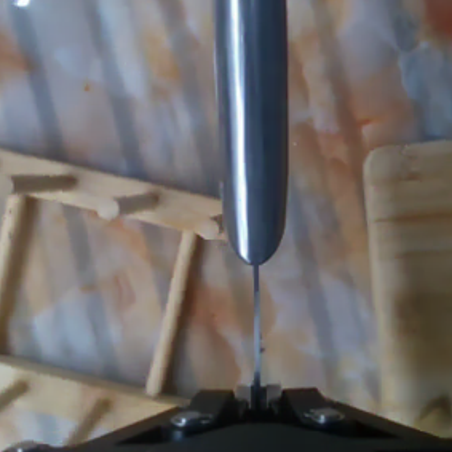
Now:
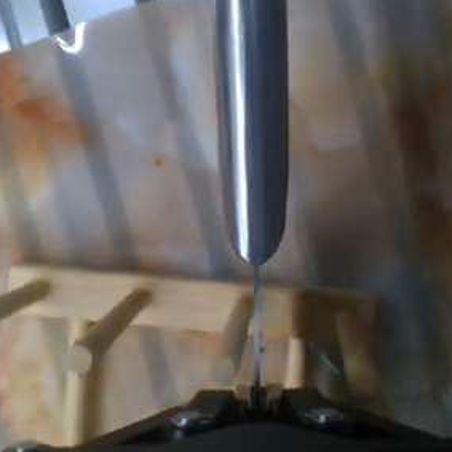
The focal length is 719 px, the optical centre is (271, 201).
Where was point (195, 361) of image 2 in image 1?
[112, 247]
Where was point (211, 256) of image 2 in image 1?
[129, 161]
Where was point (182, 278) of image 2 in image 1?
[102, 180]
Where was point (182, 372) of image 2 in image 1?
[101, 255]
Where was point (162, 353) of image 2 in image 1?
[85, 237]
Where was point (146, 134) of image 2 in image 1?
[77, 65]
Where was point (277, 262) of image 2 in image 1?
[180, 170]
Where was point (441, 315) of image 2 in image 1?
[310, 215]
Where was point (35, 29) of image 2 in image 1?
out of view
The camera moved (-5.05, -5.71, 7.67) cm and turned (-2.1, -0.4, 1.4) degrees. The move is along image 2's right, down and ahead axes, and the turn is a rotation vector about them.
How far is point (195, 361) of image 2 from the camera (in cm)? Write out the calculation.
Match in image 1: (112, 247)
Lens distortion: small
Without the rotation = (112, 247) rotated by (2.1, 0.4, -1.4) degrees = (118, 224)
Shift in y = 224 - 361 = -137 px
Pixels from centre = 224 - 201 = 23 px
Depth = (focal length · move down - pixels from centre · move ahead) / shift = (719 · (-5.71) - 23 · 7.67) / (-137) = (-4105.49 - 176.41) / (-137) = -4281.9 / (-137) = 31.3 cm
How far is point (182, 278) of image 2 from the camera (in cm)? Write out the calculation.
Match in image 1: (102, 180)
Lens distortion: small
Without the rotation = (102, 180) rotated by (2.1, 0.4, -1.4) degrees = (106, 158)
Shift in y = 158 - 278 = -120 px
Pixels from centre = 158 - 201 = -43 px
Depth = (focal length · move down - pixels from centre · move ahead) / shift = (719 · (-5.71) - (-43) · 7.67) / (-120) = (-4105.49 - (-329.81)) / (-120) = -3775.68 / (-120) = 31.5 cm
